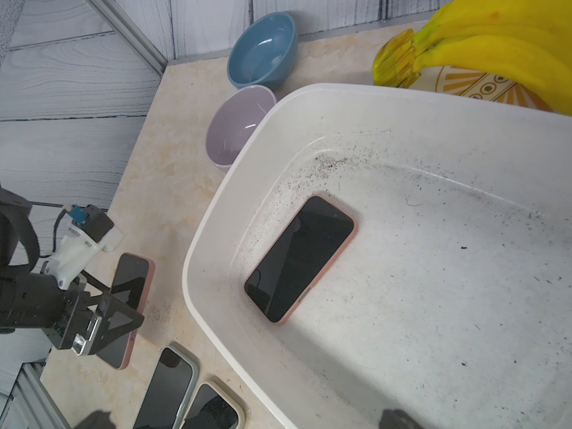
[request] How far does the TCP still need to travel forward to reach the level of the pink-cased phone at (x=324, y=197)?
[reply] I'd say 266 mm.
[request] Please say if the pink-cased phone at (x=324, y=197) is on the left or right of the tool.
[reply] Hmm, right.
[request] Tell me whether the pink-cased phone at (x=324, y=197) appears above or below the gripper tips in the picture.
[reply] The pink-cased phone at (x=324, y=197) appears above the gripper tips in the picture.
